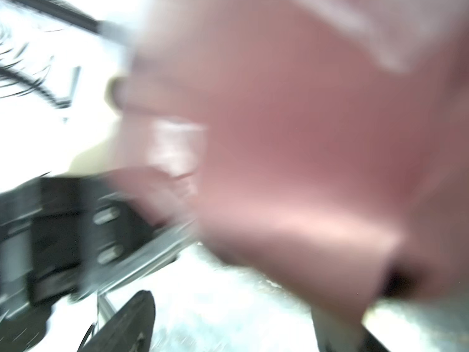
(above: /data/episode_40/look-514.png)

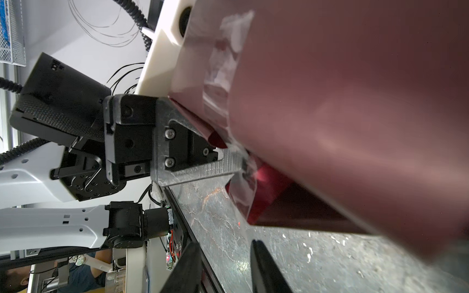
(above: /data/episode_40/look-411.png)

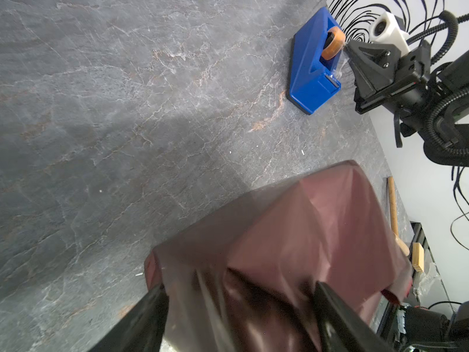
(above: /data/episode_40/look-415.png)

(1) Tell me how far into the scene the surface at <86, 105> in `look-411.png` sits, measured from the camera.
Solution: 6.6 in.
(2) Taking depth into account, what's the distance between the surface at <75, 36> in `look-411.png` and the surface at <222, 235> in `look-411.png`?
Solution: 26.0 in.
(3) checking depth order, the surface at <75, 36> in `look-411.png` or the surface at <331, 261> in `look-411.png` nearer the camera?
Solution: The surface at <331, 261> in `look-411.png`.
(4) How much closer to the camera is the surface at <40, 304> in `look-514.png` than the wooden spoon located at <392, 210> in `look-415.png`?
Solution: 13.5 in.
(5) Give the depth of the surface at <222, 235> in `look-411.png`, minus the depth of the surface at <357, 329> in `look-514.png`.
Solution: 7.7 in.
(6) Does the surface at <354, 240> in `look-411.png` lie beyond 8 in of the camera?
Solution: No.
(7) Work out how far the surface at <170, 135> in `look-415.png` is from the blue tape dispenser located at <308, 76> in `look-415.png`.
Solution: 9.1 in.
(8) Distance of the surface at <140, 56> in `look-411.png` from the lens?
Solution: 23.7 in.
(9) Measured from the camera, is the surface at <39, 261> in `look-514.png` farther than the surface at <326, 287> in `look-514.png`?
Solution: Yes.
